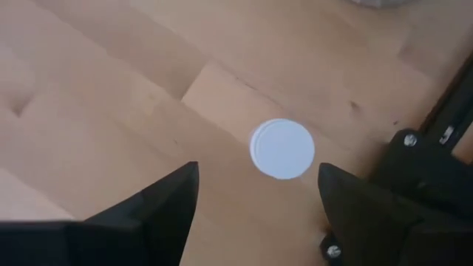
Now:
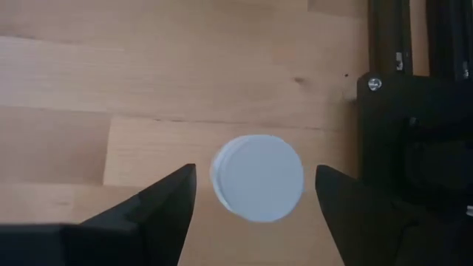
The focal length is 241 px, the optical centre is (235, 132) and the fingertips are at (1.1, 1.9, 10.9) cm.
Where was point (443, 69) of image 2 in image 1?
out of view
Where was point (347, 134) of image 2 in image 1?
[365, 166]
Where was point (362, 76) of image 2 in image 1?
[404, 129]
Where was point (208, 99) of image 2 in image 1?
[280, 83]
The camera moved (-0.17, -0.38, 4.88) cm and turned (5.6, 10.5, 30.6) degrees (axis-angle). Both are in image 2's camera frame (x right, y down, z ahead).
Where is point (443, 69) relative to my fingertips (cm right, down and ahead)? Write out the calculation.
Match in image 1: out of view, so can't triangulate
Depth by eye ≈ 16.9 cm
Right of the camera ≈ 14.8 cm
Down from the camera ≈ -4.5 cm
From the fingertips = (right, down, depth) − fingertips = (14.8, -4.5, 16.9) − (1.1, 1.9, 10.9) = (13.7, -6.4, 6.0) cm
Between the fingers? no
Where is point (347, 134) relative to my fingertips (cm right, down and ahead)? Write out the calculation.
Match in image 1: (365, 166)
Lens distortion: small
With the camera's turn undone = (365, 166) rotated by (-5.6, -10.5, -30.6) degrees = (320, 130)
Parallax in x = 320 − 347 = -27 px
Pixels from centre = 320 − 235 = 85 px
Depth = (focal length × move right − pixels from centre × move ahead) ÷ parallax = (241 × (-0.17) − 85 × 4.88) ÷ (-27) = (-40.97 − 414.8) ÷ (-27) = -455.77 ÷ (-27) = 16.9 cm
Right of the camera = (x − centre x) × depth ÷ focal length = (347 − 235) × 16.9 ÷ 241 = 7.9 cm
Down from the camera = (y − centre y) × depth ÷ focal length = (134 − 132) × 16.9 ÷ 241 = 0.1 cm
From the fingertips = (right, down, depth) − fingertips = (7.9, 0.1, 16.9) − (1.1, 1.9, 10.9) = (6.8, -1.8, 6.0) cm
Between the fingers? no
